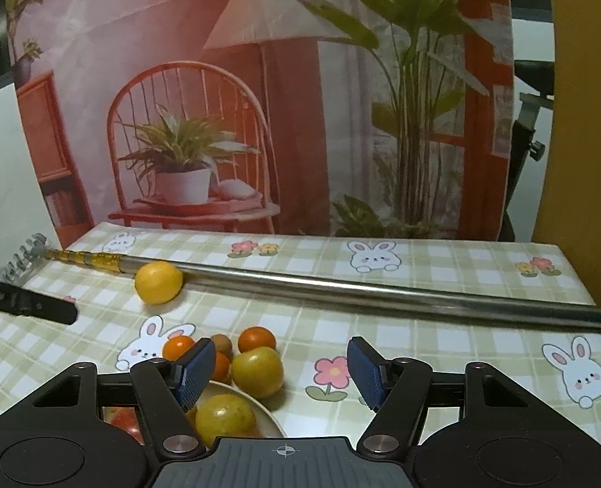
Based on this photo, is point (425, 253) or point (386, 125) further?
point (386, 125)

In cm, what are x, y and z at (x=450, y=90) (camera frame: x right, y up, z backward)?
(28.5, 29.4, -55.9)

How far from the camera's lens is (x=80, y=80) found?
2.087 ft

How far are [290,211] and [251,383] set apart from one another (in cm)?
52.1

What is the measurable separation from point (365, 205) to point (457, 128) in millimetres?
255

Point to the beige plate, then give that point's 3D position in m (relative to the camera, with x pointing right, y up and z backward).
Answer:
[268,420], at (-0.024, -0.136, -0.239)

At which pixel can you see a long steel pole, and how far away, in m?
[389,292], 0.365 m

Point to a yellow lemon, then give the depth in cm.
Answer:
(159,282), 39.5 cm

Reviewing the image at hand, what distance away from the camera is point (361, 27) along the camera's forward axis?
532mm

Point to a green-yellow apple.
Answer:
(257, 372)

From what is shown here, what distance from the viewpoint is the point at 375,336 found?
34.3 centimetres

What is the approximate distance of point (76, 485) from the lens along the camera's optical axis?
36mm

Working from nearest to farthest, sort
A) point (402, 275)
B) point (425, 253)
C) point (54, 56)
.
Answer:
point (402, 275), point (425, 253), point (54, 56)

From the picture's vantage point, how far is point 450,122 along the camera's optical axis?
0.588 metres

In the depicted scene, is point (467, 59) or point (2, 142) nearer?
point (467, 59)

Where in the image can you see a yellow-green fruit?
(225,418)

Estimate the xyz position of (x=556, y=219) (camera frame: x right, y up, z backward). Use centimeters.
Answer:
(43.0, 4.9, -45.5)

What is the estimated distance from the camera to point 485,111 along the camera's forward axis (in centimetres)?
56.3

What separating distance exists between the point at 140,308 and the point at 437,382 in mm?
414

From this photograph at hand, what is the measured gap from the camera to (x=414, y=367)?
3.60 inches

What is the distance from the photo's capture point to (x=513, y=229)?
92.5cm

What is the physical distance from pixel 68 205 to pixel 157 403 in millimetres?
994
